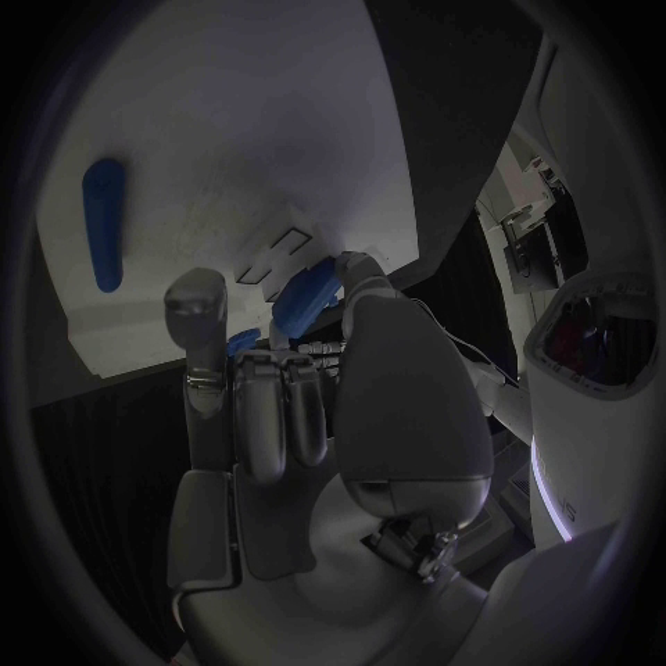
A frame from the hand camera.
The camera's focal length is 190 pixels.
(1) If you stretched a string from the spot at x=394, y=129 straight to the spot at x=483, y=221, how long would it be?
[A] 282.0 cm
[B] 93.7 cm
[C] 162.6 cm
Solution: [C]
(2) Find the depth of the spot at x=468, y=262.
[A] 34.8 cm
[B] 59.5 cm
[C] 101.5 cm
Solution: [C]
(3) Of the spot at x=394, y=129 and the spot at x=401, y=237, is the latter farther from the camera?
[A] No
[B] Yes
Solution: [B]
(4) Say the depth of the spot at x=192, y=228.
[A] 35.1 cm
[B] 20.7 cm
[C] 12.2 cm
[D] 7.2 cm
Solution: [D]
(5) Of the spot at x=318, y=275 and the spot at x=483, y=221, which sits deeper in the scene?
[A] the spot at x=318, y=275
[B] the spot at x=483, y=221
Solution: [B]
